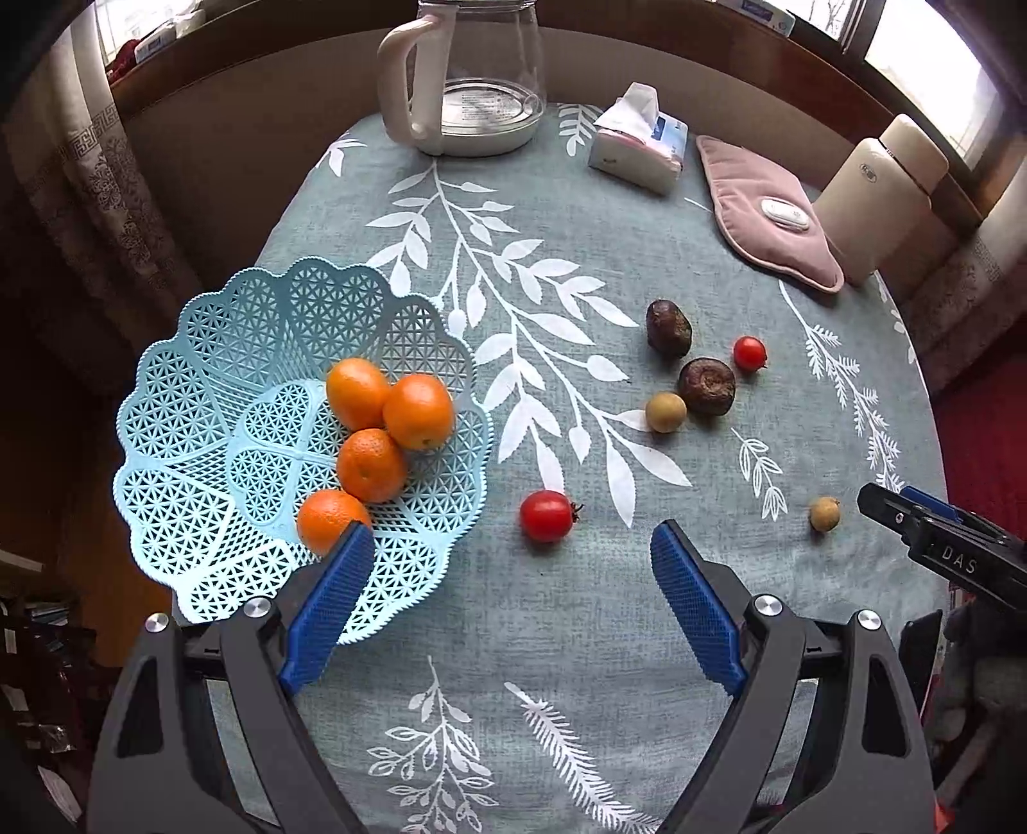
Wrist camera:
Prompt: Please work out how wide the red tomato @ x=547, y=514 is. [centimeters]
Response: 2.9 centimeters.

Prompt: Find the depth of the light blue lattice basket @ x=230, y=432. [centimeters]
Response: 20.9 centimeters.

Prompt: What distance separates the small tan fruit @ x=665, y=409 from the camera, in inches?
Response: 9.2 inches.

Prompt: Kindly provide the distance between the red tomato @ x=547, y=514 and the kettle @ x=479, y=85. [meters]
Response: 0.481 meters.

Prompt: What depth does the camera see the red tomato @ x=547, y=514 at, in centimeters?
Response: 20.5 centimeters.

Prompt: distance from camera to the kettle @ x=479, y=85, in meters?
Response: 0.350 meters.

